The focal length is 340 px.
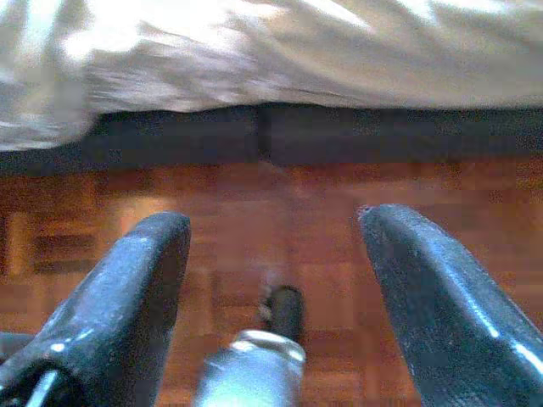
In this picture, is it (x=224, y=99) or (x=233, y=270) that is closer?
(x=224, y=99)

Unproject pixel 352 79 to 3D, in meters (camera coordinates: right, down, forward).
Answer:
(0.088, -0.130, 0.367)

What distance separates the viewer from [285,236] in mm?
711

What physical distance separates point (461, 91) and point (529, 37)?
8.0cm

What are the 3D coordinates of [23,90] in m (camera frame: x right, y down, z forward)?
(-0.242, -0.107, 0.331)

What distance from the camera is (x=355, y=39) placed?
0.32 metres

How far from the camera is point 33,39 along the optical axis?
297mm

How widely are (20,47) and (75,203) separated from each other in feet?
1.97

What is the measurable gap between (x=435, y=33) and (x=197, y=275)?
1.981 ft

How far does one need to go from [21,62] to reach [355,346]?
0.71 m

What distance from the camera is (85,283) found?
6.2cm

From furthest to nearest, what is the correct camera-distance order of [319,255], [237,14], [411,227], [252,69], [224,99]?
[319,255] → [224,99] → [252,69] → [237,14] → [411,227]

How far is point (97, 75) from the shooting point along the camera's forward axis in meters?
0.34

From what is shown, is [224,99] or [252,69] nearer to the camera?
[252,69]

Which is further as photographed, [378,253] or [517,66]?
[517,66]

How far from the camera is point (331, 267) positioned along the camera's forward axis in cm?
70.8

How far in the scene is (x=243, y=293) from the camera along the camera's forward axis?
0.72 meters

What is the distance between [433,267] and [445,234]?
0.01 metres

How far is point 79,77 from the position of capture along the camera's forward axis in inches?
13.16

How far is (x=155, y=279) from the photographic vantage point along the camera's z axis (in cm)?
6.8

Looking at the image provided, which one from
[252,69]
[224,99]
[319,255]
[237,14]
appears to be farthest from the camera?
[319,255]

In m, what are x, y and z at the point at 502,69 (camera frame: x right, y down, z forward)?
(0.250, -0.141, 0.364)
